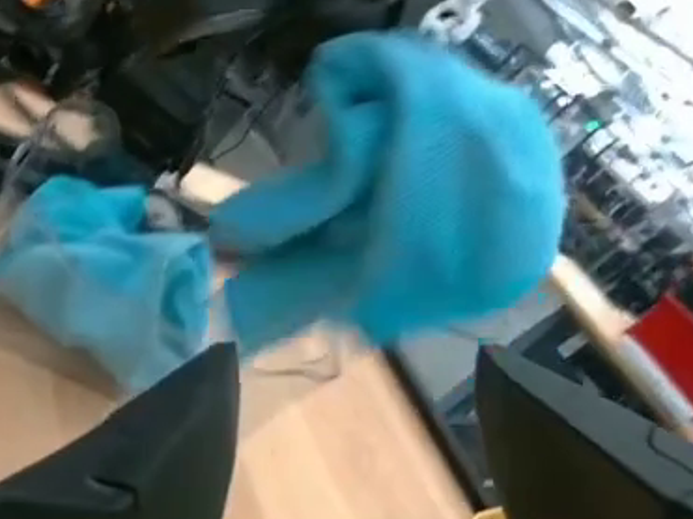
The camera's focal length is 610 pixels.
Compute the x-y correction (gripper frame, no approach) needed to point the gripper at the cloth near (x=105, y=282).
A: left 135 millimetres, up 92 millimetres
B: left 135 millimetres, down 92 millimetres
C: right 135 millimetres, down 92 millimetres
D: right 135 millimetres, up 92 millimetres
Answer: B: left 135 millimetres, down 92 millimetres
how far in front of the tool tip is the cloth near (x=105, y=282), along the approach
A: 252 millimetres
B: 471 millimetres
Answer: A: 252 millimetres
